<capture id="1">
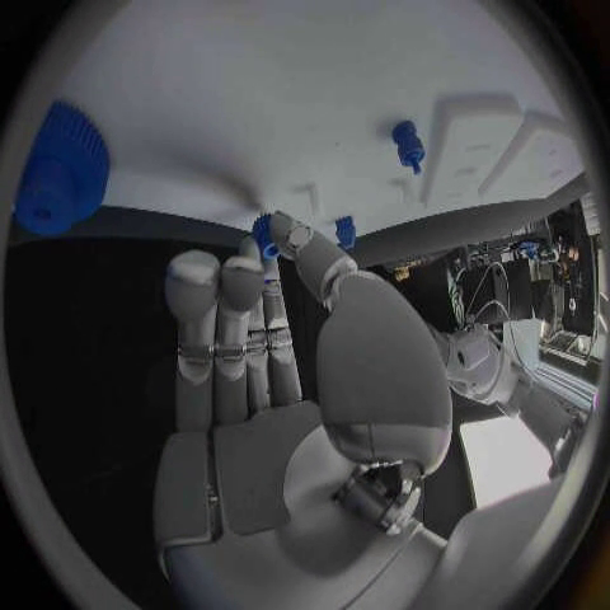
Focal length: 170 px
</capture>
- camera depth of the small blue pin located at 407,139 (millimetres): 58
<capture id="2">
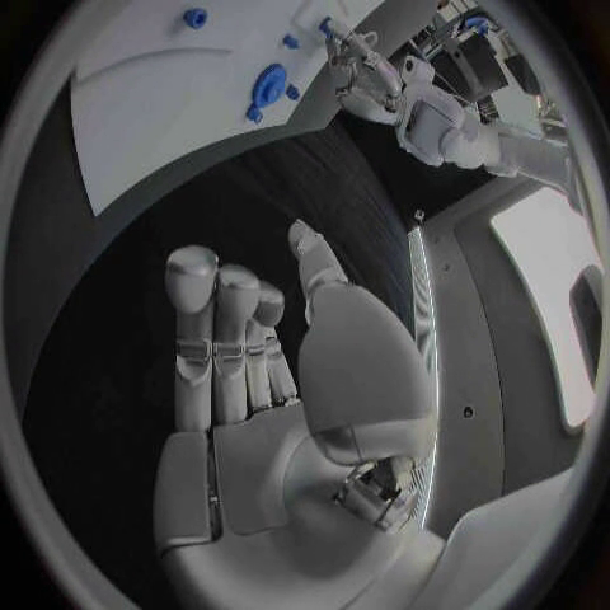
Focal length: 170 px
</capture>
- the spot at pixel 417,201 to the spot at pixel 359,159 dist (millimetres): 1294
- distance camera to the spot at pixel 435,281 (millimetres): 1722
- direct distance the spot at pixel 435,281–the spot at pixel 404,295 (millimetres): 582
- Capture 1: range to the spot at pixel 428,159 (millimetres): 78
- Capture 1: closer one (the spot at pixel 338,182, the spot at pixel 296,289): spot at pixel 338,182
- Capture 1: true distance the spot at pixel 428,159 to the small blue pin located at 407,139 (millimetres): 41
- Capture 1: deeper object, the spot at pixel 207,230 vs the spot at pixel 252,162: spot at pixel 207,230
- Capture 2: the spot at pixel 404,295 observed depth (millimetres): 1627
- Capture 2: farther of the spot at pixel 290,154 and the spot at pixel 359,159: spot at pixel 359,159
